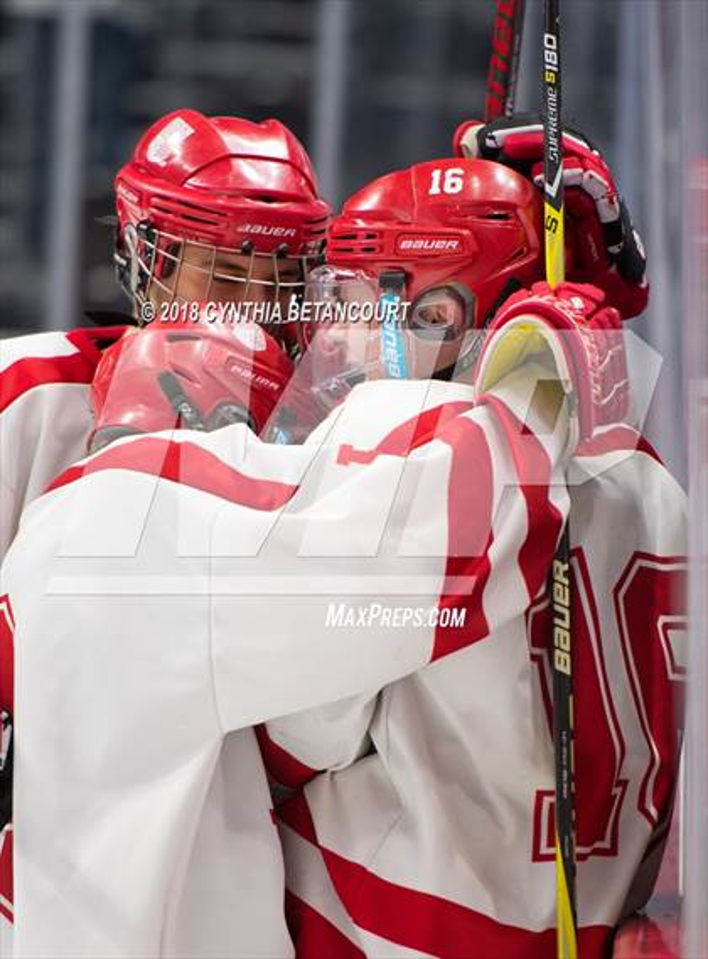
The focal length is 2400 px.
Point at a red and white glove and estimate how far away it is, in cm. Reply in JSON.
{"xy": [584, 203], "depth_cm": 269.2}
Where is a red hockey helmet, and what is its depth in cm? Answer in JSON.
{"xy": [216, 209], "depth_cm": 287.5}
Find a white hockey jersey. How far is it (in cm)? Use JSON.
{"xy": [488, 740], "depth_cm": 252.1}
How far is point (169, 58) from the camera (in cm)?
323.6
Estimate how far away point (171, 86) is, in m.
3.238
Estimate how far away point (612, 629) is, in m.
2.565
